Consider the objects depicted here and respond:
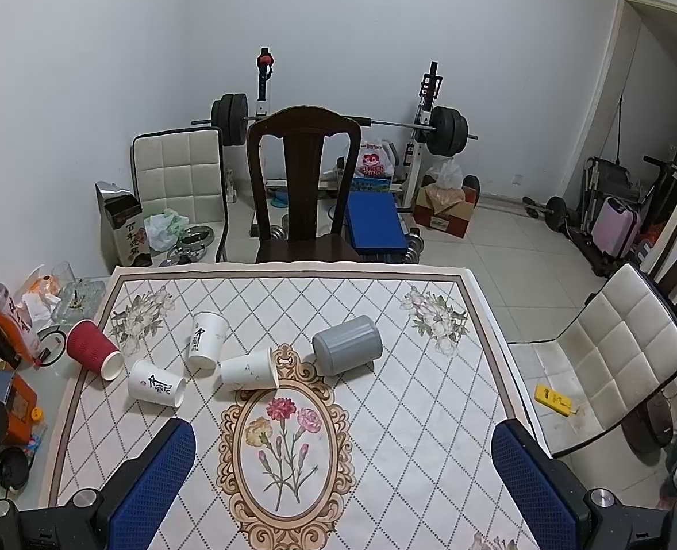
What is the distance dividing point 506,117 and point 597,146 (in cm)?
100.7

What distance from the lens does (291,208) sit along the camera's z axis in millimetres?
1402

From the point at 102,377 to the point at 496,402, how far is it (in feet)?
2.470

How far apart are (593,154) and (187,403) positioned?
346.6cm

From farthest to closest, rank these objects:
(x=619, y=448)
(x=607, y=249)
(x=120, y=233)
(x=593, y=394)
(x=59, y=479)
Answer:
(x=607, y=249)
(x=619, y=448)
(x=120, y=233)
(x=593, y=394)
(x=59, y=479)

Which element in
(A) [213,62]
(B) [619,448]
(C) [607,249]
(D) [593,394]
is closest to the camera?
(D) [593,394]

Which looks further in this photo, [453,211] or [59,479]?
[453,211]

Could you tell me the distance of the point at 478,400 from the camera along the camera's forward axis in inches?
23.59

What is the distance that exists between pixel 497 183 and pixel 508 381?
255.7cm

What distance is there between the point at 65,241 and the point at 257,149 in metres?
0.748

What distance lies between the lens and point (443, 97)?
2241mm

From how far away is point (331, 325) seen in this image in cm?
71.2

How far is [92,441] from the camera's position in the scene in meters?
0.459

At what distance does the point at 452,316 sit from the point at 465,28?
2.211 metres

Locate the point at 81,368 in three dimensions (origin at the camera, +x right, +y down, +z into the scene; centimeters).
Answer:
(-53.0, 17.3, 56.5)

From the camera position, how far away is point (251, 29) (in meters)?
1.793

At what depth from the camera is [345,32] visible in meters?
1.884

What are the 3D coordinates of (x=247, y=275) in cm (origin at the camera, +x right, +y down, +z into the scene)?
(-20.9, -0.1, 80.3)

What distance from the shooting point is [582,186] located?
2580 millimetres

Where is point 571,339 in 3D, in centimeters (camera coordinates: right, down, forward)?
(83.0, 20.5, 104.5)

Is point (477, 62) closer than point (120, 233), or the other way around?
point (120, 233)

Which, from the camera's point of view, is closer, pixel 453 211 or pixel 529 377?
pixel 529 377

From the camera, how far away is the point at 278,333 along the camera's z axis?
68.6 centimetres
